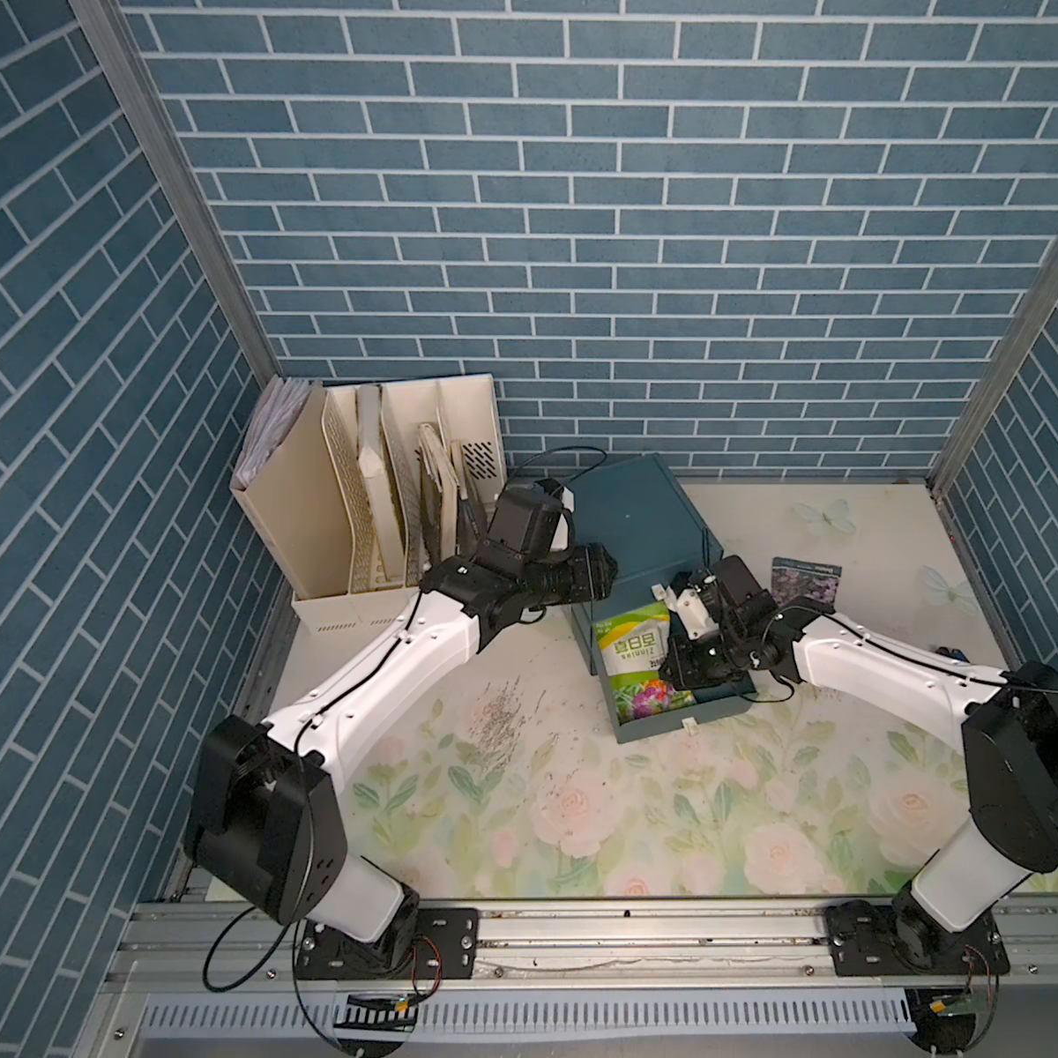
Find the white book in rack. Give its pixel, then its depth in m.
(373, 458), 0.889 m
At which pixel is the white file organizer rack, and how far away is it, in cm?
(428, 469), 96.1 cm
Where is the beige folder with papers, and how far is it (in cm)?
(292, 485), 96.8 cm
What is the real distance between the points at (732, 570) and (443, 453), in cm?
49.1
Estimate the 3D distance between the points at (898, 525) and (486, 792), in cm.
84.7
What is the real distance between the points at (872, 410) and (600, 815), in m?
0.82
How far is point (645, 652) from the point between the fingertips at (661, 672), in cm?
3.4
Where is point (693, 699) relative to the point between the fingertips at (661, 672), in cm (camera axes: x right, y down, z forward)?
3.9, 2.9, -3.3
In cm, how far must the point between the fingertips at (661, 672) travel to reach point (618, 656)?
6.3
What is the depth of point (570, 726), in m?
0.93
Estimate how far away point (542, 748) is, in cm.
90.9
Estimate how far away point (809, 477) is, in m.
1.28
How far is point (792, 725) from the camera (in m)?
0.93
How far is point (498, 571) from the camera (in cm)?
63.8
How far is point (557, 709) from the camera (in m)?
0.95
